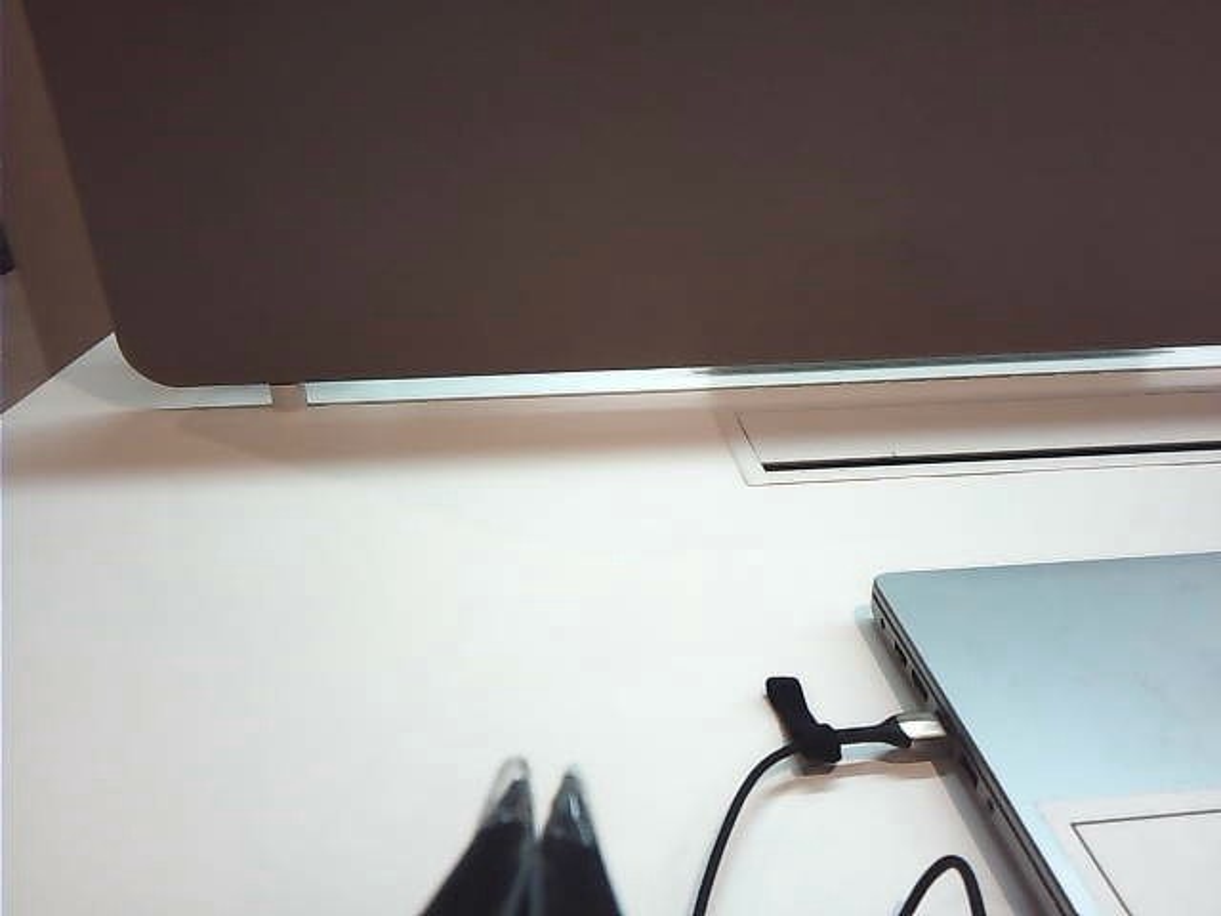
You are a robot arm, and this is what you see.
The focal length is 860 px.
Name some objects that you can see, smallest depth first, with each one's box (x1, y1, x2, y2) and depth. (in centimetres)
- black usb cable: [693, 677, 986, 916], 31.4 cm
- silver laptop: [874, 553, 1221, 916], 31.6 cm
- dark brown panel: [31, 0, 1221, 384], 54.6 cm

